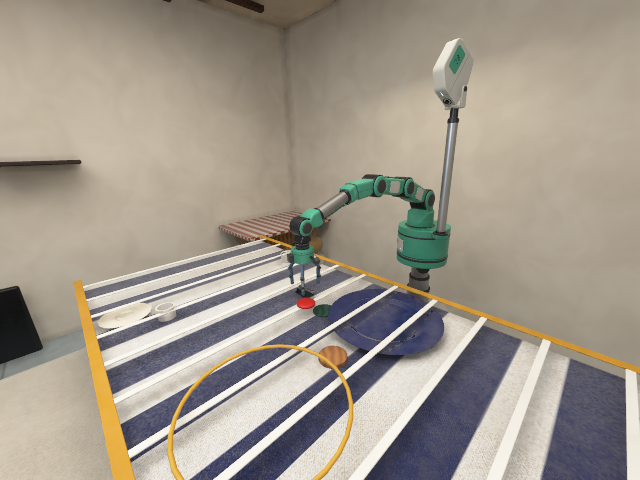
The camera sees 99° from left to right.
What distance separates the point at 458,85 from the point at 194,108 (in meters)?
2.578

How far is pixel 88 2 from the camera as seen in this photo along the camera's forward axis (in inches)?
86.06

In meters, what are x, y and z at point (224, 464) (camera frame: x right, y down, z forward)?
(-0.237, 0.558, 0.677)

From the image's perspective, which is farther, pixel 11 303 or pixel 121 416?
pixel 11 303

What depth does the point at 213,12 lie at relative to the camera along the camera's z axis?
2.811 meters

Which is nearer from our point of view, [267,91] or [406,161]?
[406,161]

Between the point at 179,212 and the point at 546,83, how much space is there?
3326 mm

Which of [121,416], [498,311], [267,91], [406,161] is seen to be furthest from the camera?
[267,91]

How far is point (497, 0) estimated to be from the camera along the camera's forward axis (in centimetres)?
187.4

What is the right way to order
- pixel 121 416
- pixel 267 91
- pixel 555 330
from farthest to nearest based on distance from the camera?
pixel 267 91 → pixel 555 330 → pixel 121 416

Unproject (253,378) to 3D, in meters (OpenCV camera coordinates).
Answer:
(-0.213, 0.444, 0.874)

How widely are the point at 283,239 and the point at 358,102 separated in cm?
168.1

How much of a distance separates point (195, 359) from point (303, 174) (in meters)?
3.078

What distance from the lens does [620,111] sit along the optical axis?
1593 millimetres

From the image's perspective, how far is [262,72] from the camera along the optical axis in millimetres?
3303

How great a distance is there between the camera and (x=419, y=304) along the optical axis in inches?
51.72

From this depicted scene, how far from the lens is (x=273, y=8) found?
2.884 metres

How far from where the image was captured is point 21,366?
7.006 ft

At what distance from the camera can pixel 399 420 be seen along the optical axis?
72.5 cm

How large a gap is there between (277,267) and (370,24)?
2.449 metres

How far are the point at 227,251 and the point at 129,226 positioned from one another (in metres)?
1.261

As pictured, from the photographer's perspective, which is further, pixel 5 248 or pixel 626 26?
pixel 5 248

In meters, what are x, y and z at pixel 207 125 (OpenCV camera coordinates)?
(-1.235, -1.257, 2.993)
